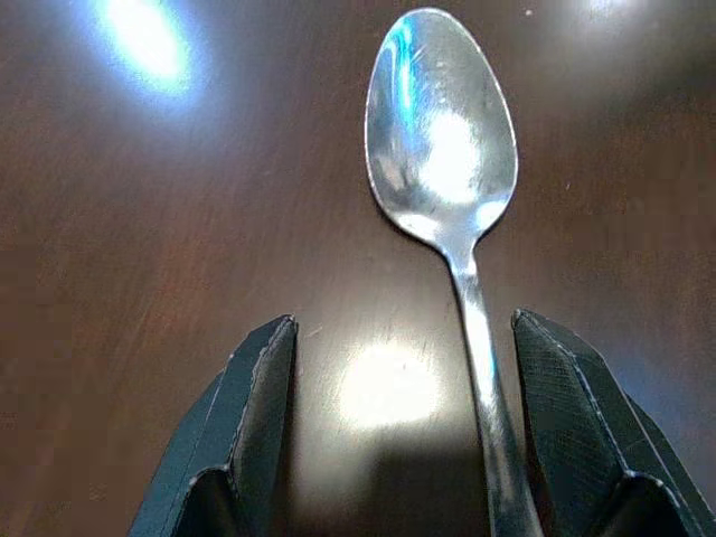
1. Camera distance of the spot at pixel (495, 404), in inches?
~4.0 inches
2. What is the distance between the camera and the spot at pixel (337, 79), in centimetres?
~15.1 centimetres
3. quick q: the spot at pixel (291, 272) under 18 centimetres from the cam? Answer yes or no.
Yes
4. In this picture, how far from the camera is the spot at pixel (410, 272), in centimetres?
~12.5 centimetres
